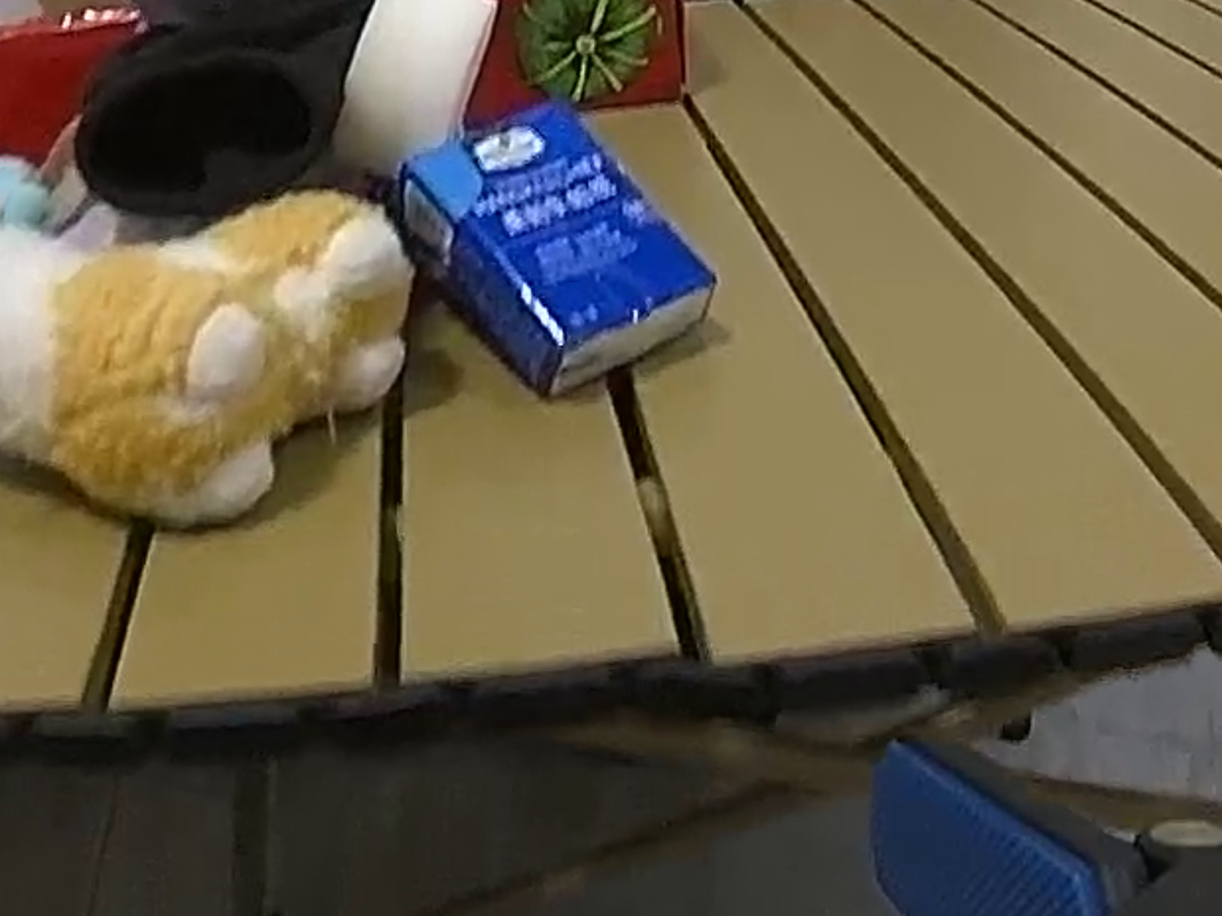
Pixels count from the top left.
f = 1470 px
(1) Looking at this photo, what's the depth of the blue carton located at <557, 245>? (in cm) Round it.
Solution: That's 37 centimetres.
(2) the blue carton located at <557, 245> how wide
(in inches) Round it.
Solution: Somewhere near 3 inches.
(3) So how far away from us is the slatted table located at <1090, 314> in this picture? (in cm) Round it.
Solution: It's 38 centimetres away.
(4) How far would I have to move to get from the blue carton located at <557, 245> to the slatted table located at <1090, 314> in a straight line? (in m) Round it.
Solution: Around 0.15 metres.
